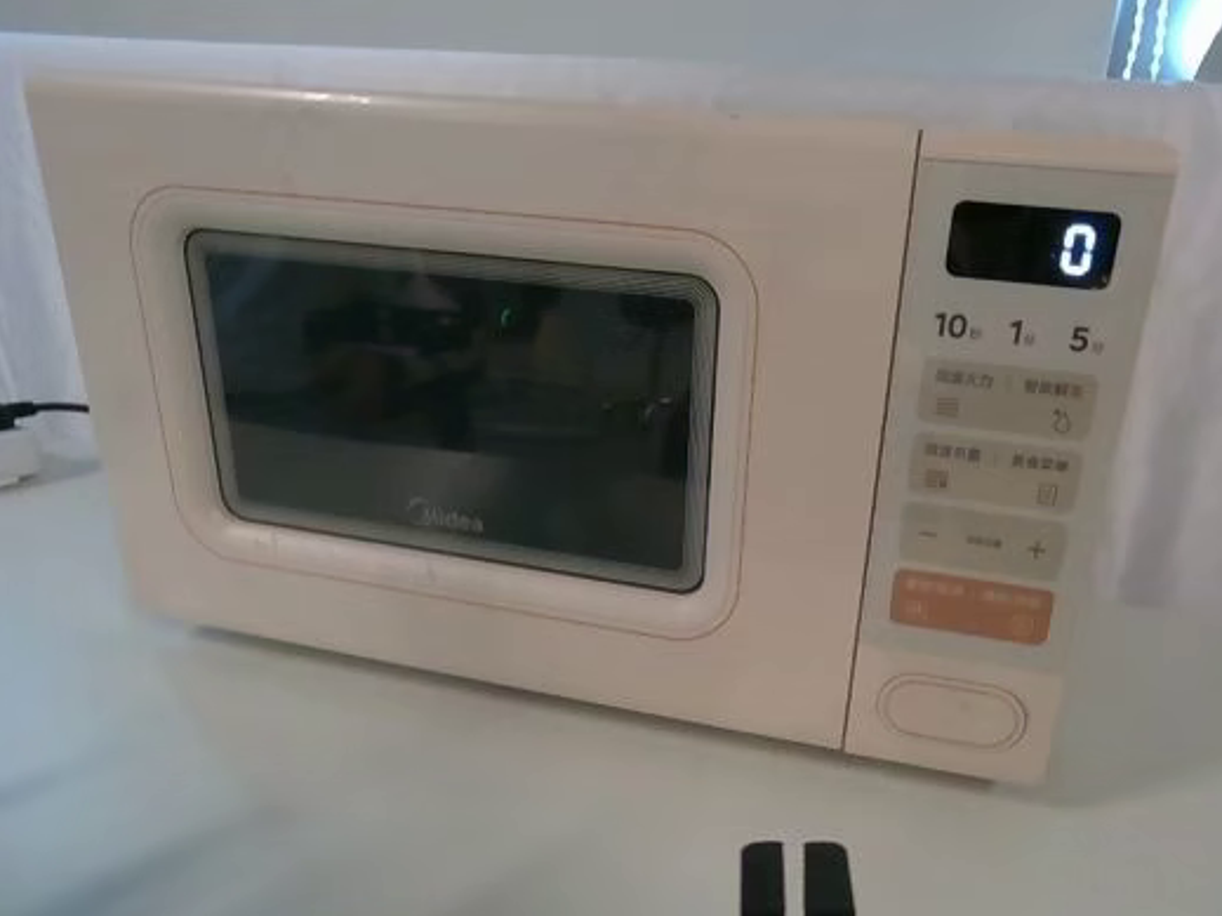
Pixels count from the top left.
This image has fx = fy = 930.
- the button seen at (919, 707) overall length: 57 mm.
